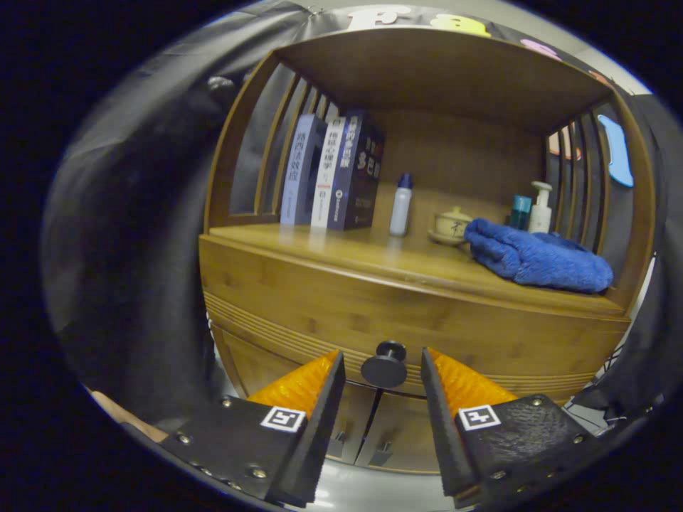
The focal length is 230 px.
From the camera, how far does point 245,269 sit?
0.246 metres

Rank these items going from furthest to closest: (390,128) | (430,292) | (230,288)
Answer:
(390,128)
(230,288)
(430,292)

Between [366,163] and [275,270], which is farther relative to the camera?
[366,163]

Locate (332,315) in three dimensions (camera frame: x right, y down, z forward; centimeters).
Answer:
(-1.0, 6.3, 21.2)

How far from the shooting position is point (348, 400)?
0.230 meters

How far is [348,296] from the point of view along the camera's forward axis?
0.202m

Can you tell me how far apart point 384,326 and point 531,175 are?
0.533 metres

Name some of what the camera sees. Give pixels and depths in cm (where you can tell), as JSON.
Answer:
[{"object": "small white bottle", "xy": [400, 205], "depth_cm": 42.1}, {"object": "lidded cup", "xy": [452, 226], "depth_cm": 37.7}, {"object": "round dark knob", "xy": [385, 366], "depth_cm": 15.3}, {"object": "countertop", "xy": [367, 252]}, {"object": "folded blue towel", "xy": [538, 257], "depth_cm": 16.4}, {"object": "pump bottle", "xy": [541, 208], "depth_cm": 32.2}]

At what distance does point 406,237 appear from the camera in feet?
1.436

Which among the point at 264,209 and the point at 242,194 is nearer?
the point at 264,209

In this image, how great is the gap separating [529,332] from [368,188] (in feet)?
1.379

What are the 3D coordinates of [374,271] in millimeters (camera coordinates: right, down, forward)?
(29, 15, 203)

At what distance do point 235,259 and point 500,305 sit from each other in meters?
0.273

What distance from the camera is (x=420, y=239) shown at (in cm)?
43.8

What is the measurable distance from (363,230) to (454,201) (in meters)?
0.225

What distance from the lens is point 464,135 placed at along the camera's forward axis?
428 millimetres

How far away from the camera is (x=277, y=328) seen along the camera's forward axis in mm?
244

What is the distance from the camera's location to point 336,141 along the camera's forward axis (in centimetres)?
38.5
